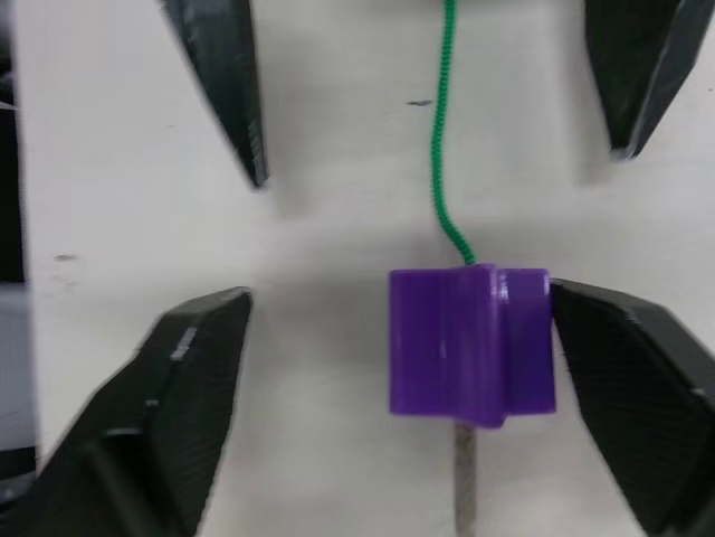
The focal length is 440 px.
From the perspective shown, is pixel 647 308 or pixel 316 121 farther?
pixel 316 121

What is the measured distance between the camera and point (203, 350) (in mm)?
72

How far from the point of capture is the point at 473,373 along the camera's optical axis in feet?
0.270

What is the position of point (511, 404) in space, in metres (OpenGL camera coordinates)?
(0.029, -0.027, -0.084)

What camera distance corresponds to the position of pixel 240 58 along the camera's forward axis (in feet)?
0.271

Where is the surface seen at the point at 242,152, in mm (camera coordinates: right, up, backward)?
(-24, 24, -92)

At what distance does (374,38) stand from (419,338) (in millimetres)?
81

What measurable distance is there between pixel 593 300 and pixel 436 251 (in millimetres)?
39

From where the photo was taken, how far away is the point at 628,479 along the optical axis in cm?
7.2

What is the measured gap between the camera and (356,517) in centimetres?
10.1

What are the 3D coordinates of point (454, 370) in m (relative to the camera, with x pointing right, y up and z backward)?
(0.019, -0.021, -0.087)

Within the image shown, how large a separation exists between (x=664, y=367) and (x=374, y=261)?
0.064 m

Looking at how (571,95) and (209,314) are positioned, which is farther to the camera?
(571,95)

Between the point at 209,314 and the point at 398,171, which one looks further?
the point at 398,171

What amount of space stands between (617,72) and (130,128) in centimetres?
11.9

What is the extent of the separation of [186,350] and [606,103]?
0.100 m

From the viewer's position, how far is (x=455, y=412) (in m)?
0.086

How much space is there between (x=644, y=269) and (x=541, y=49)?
63 millimetres

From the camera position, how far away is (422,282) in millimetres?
91

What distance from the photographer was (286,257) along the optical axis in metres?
0.110

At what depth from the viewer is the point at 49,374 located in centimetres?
10.8
